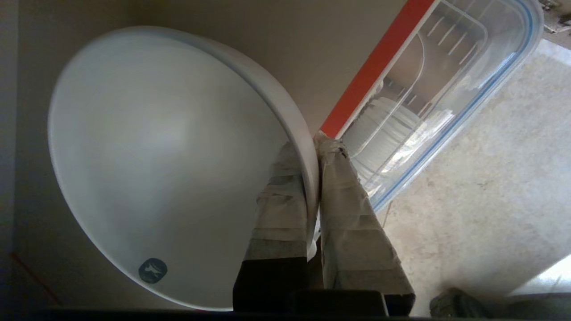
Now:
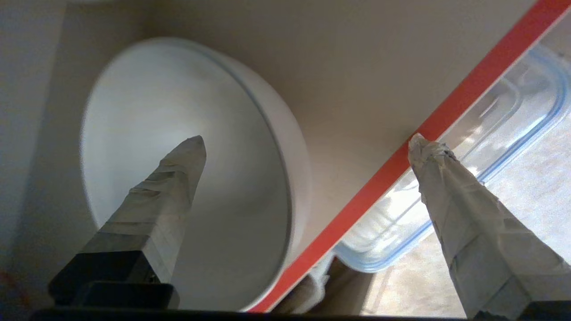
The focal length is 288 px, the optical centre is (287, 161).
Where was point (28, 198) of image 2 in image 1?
[22, 177]
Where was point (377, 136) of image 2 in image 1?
[329, 73]
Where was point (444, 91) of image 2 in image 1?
[384, 21]
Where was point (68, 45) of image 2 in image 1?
[31, 17]
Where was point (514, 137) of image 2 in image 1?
[485, 78]
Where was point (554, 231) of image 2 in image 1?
[537, 173]
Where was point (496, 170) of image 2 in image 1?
[470, 112]
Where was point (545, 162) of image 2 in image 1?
[527, 106]
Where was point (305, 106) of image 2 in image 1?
[260, 51]
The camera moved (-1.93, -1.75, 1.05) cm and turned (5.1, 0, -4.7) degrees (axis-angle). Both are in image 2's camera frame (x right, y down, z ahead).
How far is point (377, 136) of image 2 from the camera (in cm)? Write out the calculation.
Match in image 1: (329, 73)
Lens distortion: small
Corrected for the turn = (329, 73) rotated by (-5.1, 0, 4.7) degrees = (334, 104)
Parallax in x = 334 - 377 = -43 px
Pixels from centre = 334 - 287 = 47 px
Depth = (focal length * move right - pixels from centre * move ahead) / parallax = (288 * (-1.93) - 47 * 1.05) / (-43) = (-555.84 - 49.35) / (-43) = -605.19 / (-43) = 14.1 cm
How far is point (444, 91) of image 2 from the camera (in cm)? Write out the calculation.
Match in image 1: (384, 21)
Lens distortion: small
Corrected for the turn = (384, 21) rotated by (-5.1, 0, 4.7) degrees = (390, 59)
Parallax in x = 390 - 444 = -54 px
Pixels from centre = 390 - 287 = 103 px
Depth = (focal length * move right - pixels from centre * move ahead) / parallax = (288 * (-1.93) - 103 * 1.05) / (-54) = (-555.84 - 108.15) / (-54) = -663.99 / (-54) = 12.3 cm
